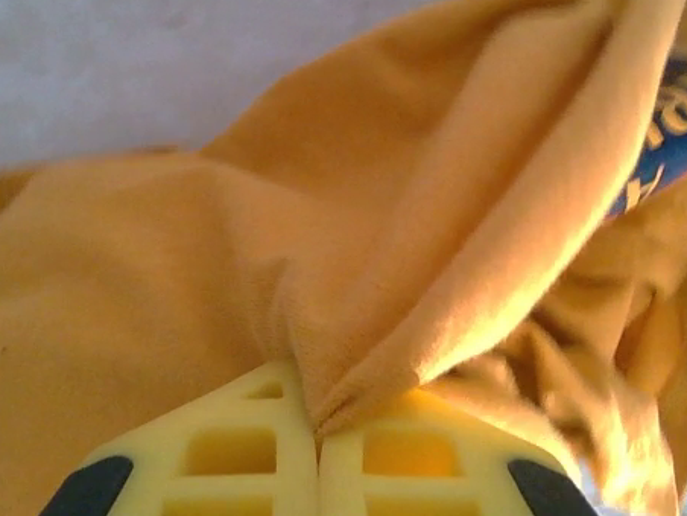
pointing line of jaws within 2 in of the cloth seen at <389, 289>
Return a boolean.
True
